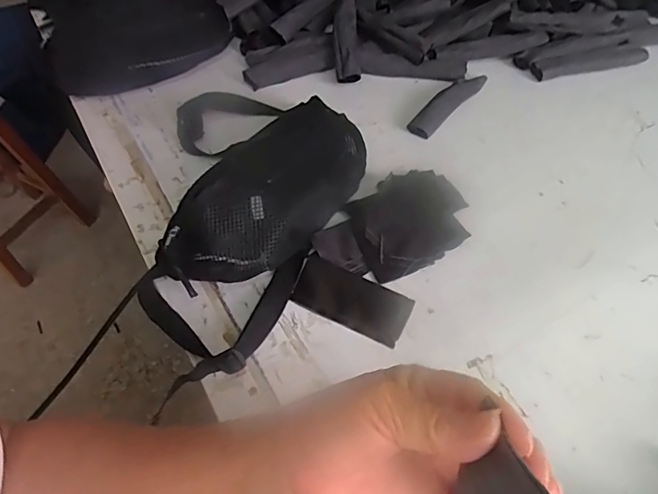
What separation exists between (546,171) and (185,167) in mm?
440

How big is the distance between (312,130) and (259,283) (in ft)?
0.64

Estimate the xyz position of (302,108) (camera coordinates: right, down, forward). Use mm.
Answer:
(-32, -169, 591)

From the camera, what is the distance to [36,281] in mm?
1479

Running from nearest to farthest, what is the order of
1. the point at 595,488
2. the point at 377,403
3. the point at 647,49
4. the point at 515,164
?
the point at 377,403
the point at 595,488
the point at 515,164
the point at 647,49

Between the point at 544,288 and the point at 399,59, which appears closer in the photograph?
the point at 544,288

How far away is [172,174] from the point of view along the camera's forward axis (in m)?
0.60

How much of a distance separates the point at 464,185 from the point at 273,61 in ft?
1.10

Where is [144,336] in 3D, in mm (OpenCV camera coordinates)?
(-507, 244, 1319)

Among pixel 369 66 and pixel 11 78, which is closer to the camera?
pixel 369 66

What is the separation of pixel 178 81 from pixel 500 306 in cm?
54.6

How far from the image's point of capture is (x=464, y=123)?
621 mm

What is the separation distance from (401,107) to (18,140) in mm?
1133

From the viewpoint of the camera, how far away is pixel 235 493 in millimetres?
220

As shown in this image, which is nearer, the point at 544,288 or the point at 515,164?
the point at 544,288

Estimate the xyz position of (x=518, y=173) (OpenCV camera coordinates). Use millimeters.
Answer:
(225, -87, 576)

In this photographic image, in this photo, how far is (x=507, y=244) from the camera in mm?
512

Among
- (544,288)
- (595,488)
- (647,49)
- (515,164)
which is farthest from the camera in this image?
(647,49)

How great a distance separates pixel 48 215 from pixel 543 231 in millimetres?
1492

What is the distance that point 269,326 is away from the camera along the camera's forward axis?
0.46 meters

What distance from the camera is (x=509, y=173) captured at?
1.891 ft

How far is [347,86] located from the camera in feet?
2.20

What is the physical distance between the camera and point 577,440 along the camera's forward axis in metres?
0.40
